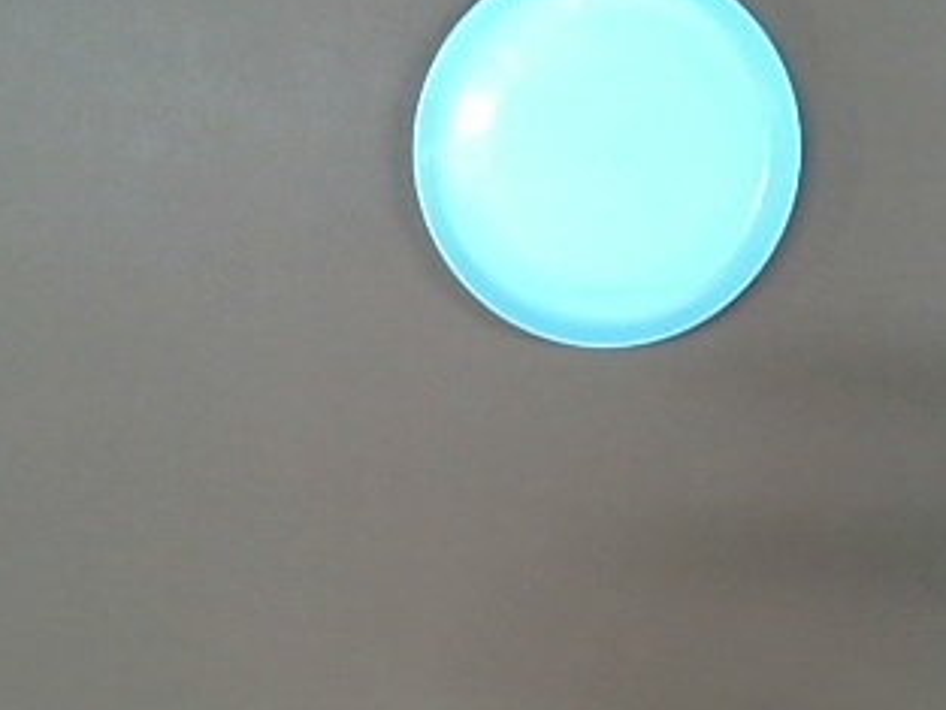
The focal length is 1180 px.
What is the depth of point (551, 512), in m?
0.615
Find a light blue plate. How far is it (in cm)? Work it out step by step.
Location: (605, 125)
Edges: (415, 149), (799, 149)
Apparent size = 799 - 415 = 384 px
Physical size ≈ 18.6 cm
Depth = focal length * physical size / apparent size = 1180 * 18.6 / 384 = 57.2 cm
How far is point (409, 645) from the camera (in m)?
0.629
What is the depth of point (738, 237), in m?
0.578
